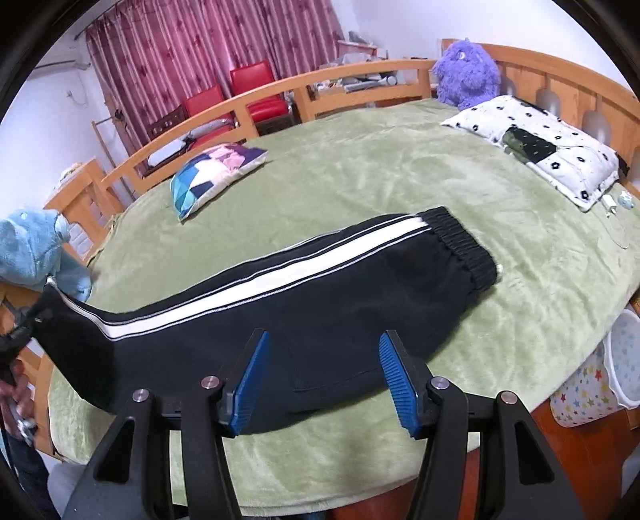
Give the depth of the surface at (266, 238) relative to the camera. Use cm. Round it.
Around 49 centimeters.
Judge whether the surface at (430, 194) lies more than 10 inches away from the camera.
Yep.
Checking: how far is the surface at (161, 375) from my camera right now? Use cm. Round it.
30 centimeters from the camera.
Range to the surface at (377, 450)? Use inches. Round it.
I'd estimate 8 inches.
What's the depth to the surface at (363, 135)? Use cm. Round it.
The surface at (363, 135) sits about 78 centimeters away.
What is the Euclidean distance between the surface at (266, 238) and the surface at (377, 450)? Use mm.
They're about 424 millimeters apart.
